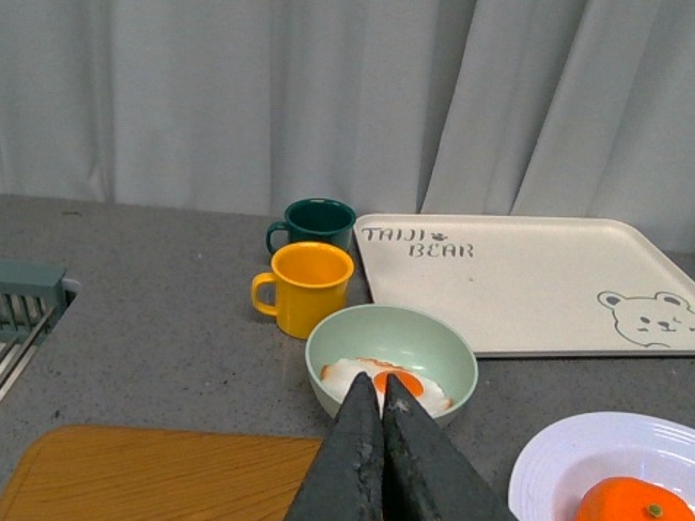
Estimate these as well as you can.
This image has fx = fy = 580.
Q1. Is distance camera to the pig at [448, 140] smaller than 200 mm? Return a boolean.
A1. I can't find the pig in this picture.

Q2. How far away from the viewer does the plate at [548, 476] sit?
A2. The plate at [548, 476] sits about 407 mm away.

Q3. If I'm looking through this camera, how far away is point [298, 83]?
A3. The depth is 695 mm.

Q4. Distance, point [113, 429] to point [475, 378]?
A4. Straight line: 277 mm.

